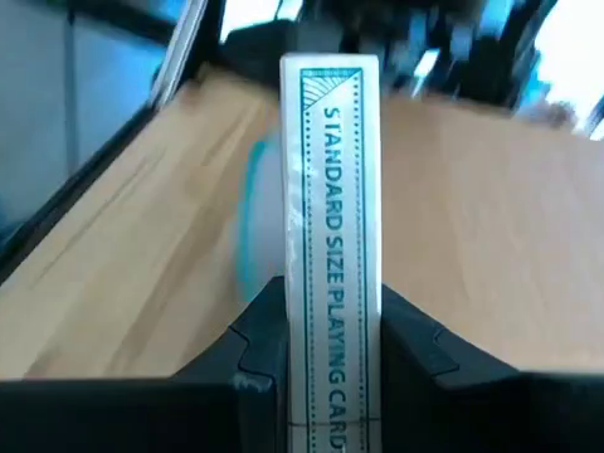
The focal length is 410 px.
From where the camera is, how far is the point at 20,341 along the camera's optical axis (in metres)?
0.26

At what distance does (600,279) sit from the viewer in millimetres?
485

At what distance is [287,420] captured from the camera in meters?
0.07

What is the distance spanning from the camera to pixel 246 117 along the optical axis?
491mm

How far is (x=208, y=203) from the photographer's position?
15.21 inches

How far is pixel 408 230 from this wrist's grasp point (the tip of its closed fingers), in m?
0.35

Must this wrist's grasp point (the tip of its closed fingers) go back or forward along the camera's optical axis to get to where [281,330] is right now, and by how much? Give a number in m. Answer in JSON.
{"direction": "back", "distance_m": 0.036}

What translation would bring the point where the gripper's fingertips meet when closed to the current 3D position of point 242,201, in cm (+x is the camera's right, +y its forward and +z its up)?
(-6.6, 29.0, 4.3)

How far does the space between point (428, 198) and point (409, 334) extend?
44.3 cm

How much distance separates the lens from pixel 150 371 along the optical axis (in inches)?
10.76

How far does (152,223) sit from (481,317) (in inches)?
12.56

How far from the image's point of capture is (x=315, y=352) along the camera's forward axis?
0.255 ft

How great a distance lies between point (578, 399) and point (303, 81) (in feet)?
0.20

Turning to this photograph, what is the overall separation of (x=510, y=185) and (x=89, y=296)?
1.729ft

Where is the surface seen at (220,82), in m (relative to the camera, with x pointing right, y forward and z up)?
(-0.106, 0.524, 0.187)

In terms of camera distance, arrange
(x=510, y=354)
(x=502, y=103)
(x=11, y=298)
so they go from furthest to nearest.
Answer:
(x=502, y=103) > (x=510, y=354) > (x=11, y=298)

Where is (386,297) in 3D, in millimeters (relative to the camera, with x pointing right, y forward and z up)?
(18, 89, -15)

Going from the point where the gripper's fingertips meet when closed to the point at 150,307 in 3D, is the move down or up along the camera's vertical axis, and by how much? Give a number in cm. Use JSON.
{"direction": "down", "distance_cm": 4.3}

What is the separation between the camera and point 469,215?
49.4cm

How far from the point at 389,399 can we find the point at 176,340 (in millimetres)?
249

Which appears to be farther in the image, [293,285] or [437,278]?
[437,278]

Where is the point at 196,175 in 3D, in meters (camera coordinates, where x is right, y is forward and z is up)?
(-0.106, 0.406, 0.051)

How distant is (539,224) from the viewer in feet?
1.71

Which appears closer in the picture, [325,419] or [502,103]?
[325,419]

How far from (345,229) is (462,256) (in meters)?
0.40

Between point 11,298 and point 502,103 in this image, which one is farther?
point 502,103

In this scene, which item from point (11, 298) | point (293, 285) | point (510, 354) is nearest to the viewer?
point (293, 285)
